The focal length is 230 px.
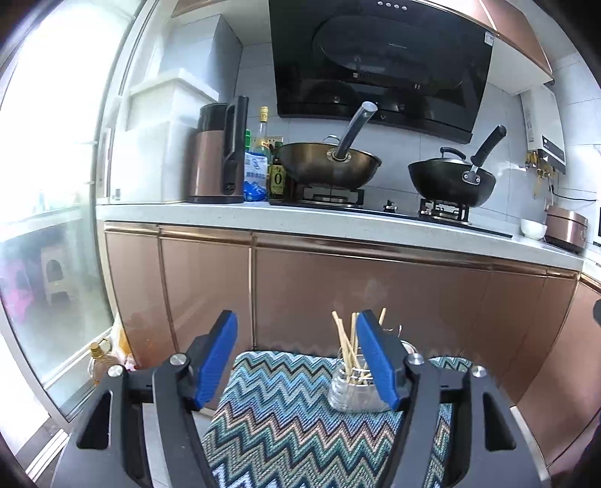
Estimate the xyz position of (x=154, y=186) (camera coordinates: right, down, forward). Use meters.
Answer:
(-0.353, -0.163, 0.473)

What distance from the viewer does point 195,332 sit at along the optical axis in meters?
0.563

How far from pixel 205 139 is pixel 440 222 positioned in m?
0.606

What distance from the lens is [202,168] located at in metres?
0.493

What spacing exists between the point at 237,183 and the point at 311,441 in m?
0.557

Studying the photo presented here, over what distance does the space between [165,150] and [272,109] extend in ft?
2.140

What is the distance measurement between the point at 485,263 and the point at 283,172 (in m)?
0.780

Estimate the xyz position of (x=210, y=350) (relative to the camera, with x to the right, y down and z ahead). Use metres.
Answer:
(-0.036, 0.040, 0.083)

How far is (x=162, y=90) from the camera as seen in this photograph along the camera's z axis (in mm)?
420

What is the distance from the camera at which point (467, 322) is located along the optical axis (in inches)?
17.74

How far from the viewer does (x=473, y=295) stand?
0.432 meters

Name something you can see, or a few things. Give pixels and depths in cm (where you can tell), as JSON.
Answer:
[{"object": "bronze wok", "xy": [331, 165], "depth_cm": 57.9}, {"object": "black wok", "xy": [450, 184], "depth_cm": 54.1}, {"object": "copper cabinets", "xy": [210, 285], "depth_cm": 51.5}, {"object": "zigzag-clothed tabletop", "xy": [285, 420], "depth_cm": 33.3}, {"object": "glass jar", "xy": [355, 390]}]

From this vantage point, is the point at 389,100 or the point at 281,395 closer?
the point at 281,395

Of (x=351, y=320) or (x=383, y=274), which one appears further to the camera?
(x=351, y=320)

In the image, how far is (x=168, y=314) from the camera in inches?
22.22

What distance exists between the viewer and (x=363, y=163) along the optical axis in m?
0.586

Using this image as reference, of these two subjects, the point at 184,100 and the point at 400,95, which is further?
the point at 400,95

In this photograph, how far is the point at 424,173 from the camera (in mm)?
595
